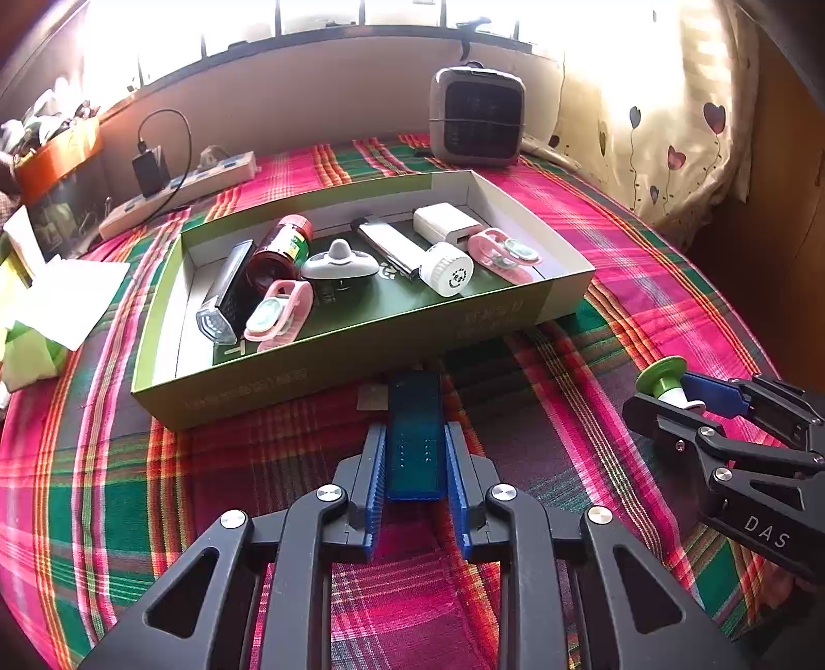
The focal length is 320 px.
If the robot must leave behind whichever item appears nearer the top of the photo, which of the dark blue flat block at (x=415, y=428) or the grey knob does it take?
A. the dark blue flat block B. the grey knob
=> A
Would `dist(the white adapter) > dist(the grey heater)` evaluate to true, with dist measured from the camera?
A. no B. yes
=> A
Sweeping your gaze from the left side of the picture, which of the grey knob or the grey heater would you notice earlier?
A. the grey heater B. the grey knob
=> B
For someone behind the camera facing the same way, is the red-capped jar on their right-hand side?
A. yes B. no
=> B
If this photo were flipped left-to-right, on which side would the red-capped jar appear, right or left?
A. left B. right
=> B
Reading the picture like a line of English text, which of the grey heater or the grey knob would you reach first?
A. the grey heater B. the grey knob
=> B
